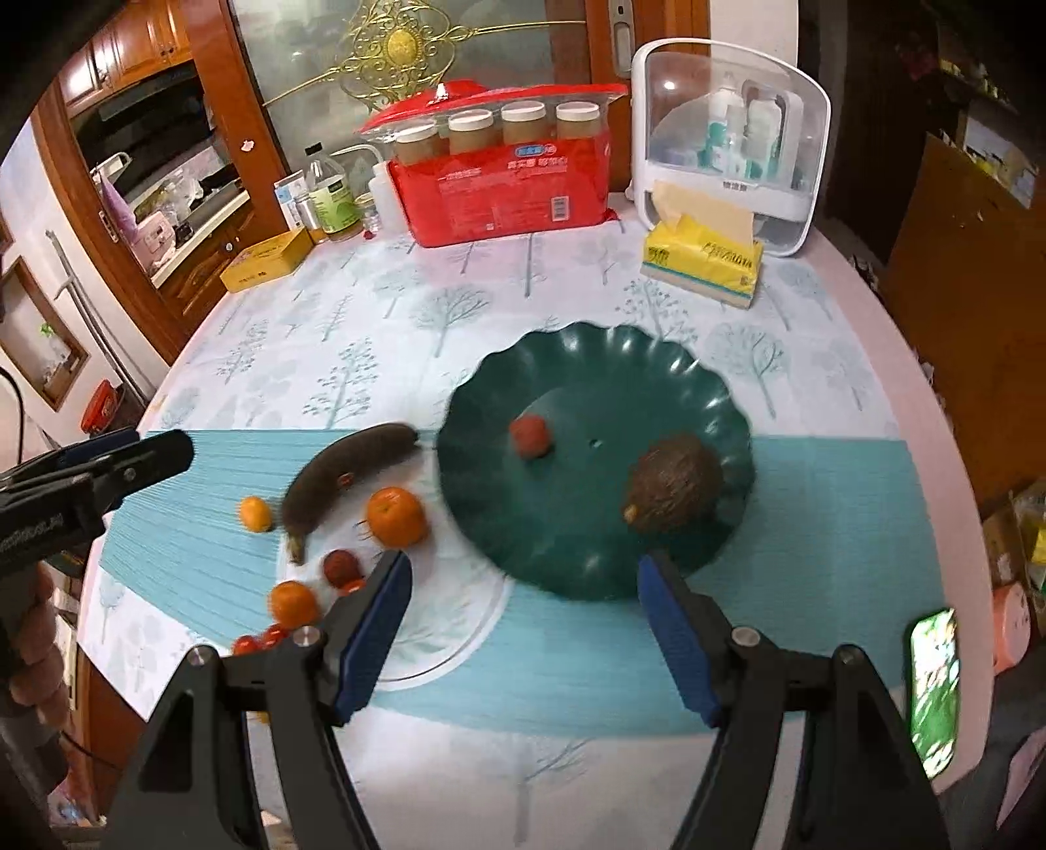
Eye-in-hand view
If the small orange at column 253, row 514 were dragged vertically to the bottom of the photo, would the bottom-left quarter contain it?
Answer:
yes
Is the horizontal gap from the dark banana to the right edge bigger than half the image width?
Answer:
yes
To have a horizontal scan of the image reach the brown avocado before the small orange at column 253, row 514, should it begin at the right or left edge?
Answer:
right
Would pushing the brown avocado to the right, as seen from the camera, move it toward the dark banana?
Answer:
no
